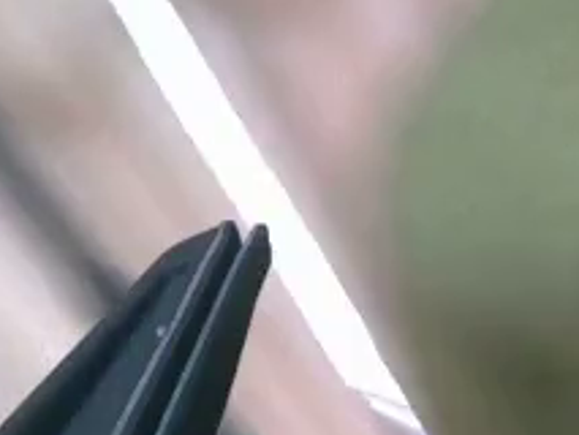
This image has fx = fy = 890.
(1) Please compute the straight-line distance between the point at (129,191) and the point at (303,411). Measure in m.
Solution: It's about 0.351 m.
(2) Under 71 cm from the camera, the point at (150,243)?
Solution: No
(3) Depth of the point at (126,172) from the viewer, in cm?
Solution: 87.8 cm or so.
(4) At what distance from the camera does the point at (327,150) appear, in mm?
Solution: 902 mm from the camera.
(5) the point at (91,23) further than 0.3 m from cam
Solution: Yes
